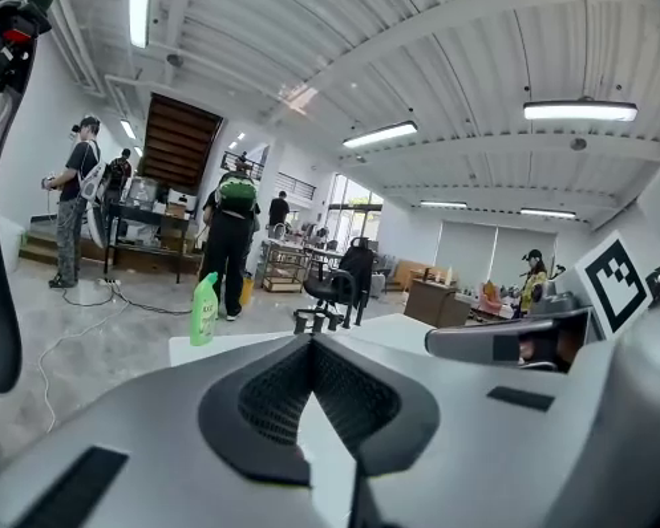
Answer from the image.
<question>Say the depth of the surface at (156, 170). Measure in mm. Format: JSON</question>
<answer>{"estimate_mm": 2805}</answer>
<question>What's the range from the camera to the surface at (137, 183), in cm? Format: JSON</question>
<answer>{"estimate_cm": 237.1}</answer>
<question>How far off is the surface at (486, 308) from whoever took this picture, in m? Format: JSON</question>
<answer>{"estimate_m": 4.312}</answer>
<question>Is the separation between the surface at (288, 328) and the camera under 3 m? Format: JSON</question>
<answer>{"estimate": true}</answer>
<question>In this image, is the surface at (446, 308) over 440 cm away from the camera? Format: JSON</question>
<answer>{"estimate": false}</answer>
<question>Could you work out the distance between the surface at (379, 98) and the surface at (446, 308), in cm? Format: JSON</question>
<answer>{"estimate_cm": 270.1}</answer>
